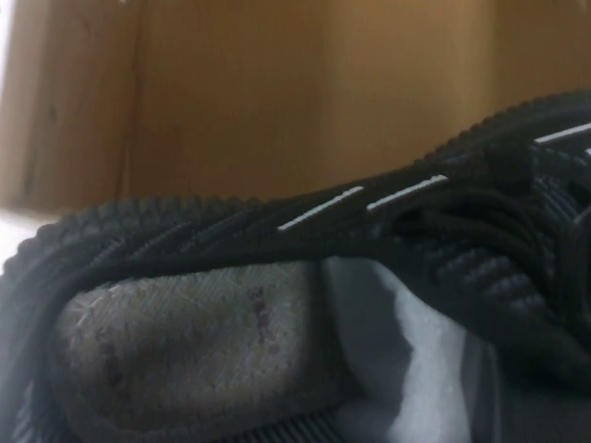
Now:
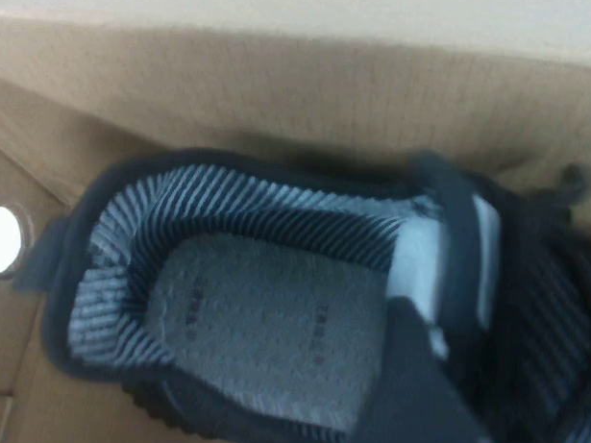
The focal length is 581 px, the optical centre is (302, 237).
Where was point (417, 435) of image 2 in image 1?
on the gripper
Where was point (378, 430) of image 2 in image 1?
on the gripper
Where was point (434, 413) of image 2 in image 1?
on the gripper
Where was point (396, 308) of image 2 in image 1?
on the gripper
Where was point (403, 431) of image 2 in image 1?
on the gripper
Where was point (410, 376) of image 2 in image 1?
on the gripper
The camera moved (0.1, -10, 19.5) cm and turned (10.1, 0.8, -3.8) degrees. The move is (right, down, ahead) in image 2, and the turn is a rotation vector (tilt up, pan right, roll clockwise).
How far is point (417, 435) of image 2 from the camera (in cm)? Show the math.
Same point in image 1: it moves with the camera, so can't triangulate
Estimated depth ≈ 7.1 cm
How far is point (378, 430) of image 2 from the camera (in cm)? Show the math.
Same point in image 1: it moves with the camera, so can't triangulate
Estimated depth ≈ 7.2 cm
